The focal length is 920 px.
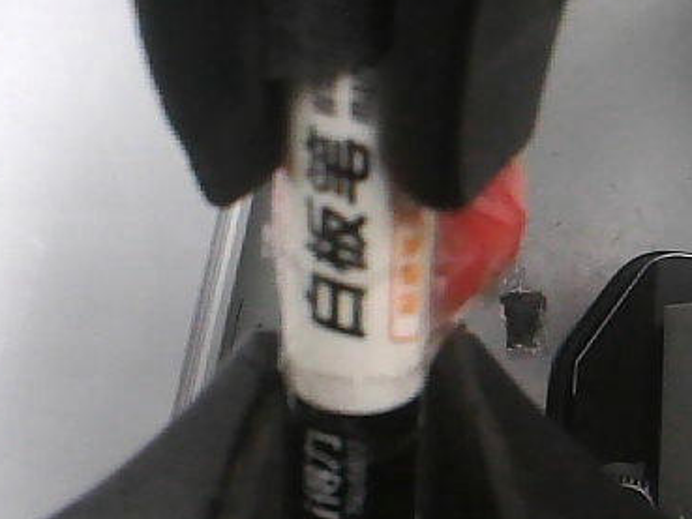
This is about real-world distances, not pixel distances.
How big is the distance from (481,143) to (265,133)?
0.02 m

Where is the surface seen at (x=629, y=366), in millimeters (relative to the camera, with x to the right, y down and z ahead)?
(300, 112, 983)

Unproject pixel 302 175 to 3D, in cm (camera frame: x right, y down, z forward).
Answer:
(-0.4, -0.8, 8.7)

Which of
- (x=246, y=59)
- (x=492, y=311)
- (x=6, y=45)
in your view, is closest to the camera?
(x=246, y=59)

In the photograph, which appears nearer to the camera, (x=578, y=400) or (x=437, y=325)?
(x=437, y=325)

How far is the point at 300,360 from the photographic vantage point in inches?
4.01

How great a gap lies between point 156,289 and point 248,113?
12.73 inches

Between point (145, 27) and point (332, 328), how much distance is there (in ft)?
0.12

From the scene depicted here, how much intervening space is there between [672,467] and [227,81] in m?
0.84

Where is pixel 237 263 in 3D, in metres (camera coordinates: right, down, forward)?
(-0.050, 0.002, 0.428)

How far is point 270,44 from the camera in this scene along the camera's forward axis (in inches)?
3.03

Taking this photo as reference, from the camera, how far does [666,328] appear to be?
0.90 metres

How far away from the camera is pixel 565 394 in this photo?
101.0 centimetres

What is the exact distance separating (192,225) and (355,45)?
34.5 cm

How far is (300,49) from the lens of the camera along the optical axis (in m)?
0.07

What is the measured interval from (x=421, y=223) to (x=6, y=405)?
0.29 meters

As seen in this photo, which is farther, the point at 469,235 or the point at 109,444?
the point at 109,444

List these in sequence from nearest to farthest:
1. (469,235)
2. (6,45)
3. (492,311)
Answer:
(469,235) < (6,45) < (492,311)

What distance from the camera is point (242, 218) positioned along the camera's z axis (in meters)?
0.43

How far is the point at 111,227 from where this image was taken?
38.1 centimetres

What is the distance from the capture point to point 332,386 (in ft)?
0.33

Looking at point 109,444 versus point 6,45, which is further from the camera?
point 109,444

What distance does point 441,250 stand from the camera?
3.94 inches
